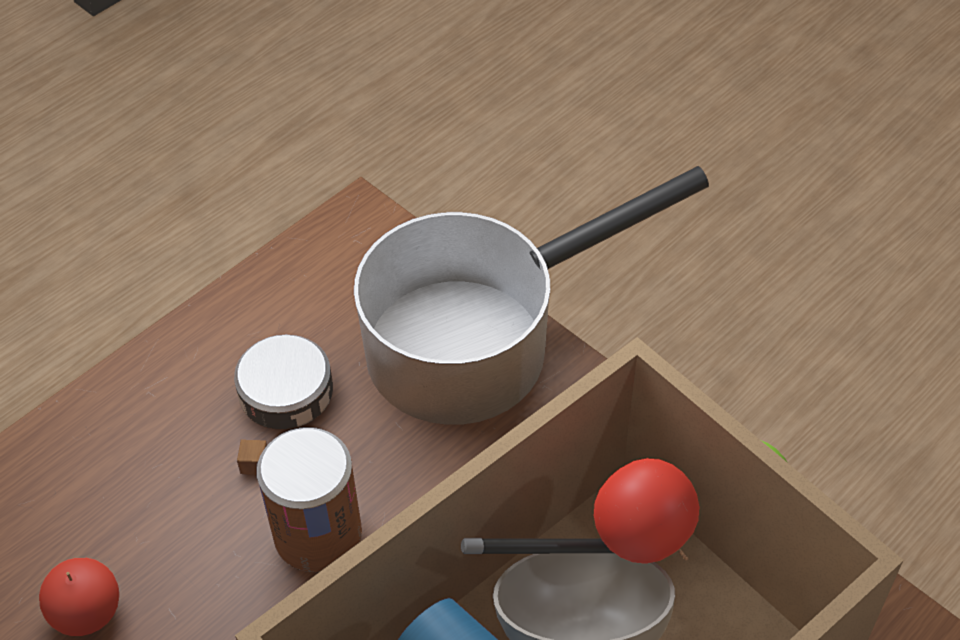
Checking the can at pixel (283, 382) against point (798, 85), the farther from the camera turns out to be point (798, 85).
The direct distance between the can at pixel (283, 382) and the pen at pixel (534, 546) works out to 0.318 m.
Of the pot at pixel (473, 305) and the pen at pixel (534, 546), the camera is farther from the pot.
The block at pixel (250, 455) appears at a camera distance of 1.226 m.
